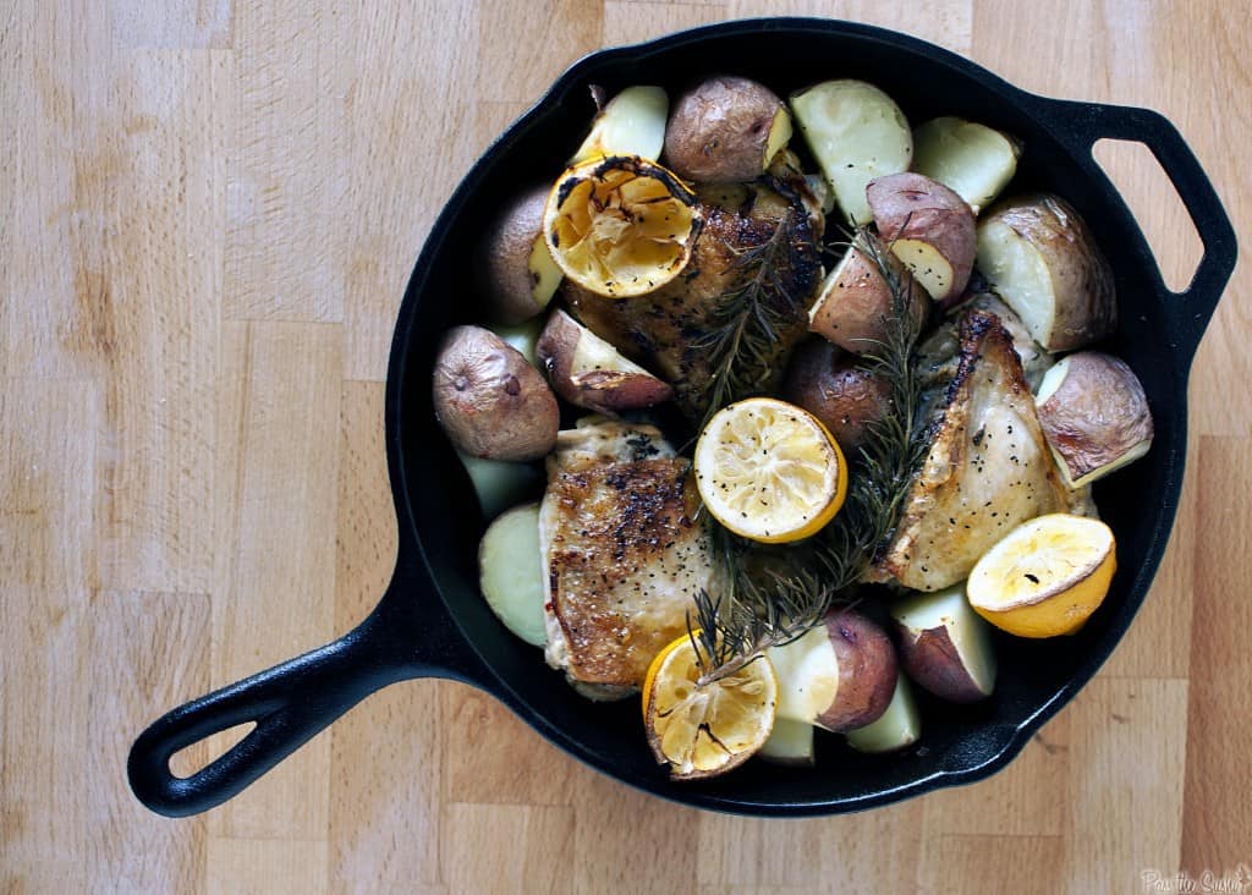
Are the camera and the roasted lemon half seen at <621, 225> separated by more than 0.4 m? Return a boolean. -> True
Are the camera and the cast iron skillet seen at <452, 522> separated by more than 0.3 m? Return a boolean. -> True
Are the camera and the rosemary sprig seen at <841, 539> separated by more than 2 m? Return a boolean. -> False
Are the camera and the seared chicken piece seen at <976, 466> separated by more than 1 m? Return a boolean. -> False
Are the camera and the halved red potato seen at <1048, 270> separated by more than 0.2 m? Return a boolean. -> True
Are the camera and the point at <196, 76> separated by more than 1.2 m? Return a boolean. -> False
